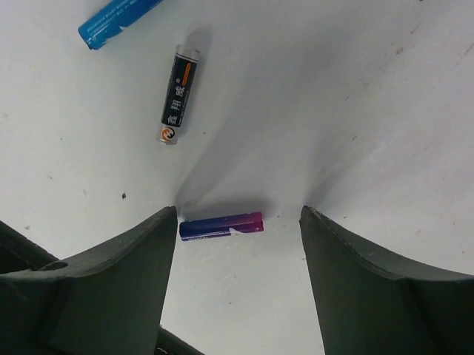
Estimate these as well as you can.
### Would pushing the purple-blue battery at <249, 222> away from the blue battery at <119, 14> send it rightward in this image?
yes

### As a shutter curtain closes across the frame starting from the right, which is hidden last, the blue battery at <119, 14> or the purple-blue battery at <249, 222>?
the blue battery

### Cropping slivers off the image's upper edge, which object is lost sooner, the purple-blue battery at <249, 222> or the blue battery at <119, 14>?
the blue battery

